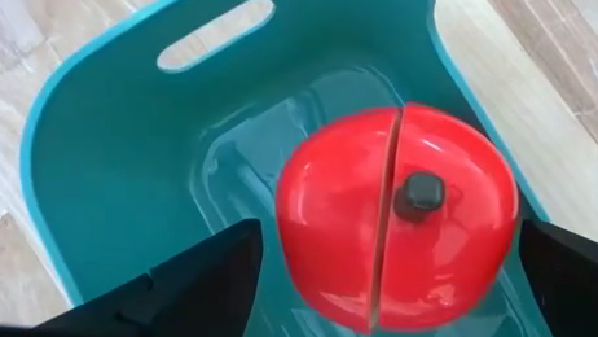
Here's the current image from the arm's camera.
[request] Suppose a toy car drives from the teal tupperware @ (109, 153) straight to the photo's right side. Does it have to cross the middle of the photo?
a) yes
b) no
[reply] a
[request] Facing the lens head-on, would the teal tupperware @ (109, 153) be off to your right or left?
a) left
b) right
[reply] b
